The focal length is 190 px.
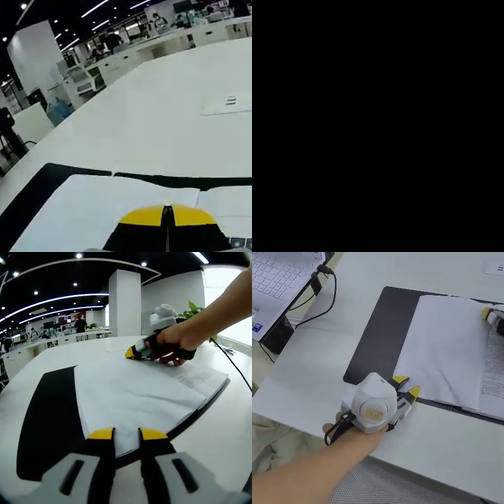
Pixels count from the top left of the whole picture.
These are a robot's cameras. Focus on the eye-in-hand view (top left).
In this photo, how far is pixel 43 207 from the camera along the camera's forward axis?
20.7 cm

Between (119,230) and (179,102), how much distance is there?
0.26 m

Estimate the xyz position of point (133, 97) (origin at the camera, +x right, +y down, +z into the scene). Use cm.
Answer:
(1.8, -6.6, 43.7)

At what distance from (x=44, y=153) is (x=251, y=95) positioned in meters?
0.41

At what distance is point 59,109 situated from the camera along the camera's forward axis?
3.73 m

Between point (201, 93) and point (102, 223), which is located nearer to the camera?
point (102, 223)

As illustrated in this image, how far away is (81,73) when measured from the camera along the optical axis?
3.05m

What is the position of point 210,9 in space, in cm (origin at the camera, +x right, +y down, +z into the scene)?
(181.5, -276.8, 341.2)

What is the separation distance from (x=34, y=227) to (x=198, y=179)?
19.3 cm

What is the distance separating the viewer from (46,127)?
1.95 metres

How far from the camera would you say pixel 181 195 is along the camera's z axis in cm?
12.8

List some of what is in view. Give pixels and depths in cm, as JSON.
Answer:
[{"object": "blank page", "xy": [87, 219], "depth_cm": 15.7}]

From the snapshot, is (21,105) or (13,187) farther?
(21,105)

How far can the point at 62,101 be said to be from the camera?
3.97m

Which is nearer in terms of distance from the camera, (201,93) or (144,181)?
(144,181)

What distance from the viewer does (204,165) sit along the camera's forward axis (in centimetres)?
15.4

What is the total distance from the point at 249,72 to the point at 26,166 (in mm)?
507

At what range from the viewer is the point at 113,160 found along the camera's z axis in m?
0.23
